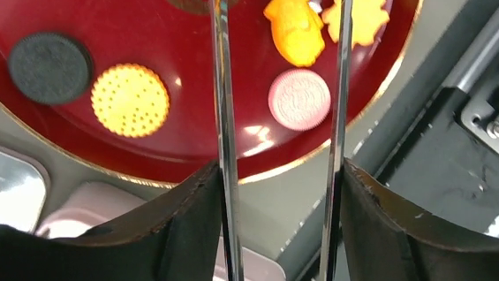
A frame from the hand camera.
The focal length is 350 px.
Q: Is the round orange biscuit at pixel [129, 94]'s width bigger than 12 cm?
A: Nope.
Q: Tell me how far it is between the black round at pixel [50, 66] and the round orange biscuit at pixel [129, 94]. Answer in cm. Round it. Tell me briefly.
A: 5 cm
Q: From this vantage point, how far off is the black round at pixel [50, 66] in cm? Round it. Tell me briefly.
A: Looks like 21 cm.
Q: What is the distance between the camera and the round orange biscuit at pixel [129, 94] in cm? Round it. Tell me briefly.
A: Roughly 22 cm from the viewpoint.
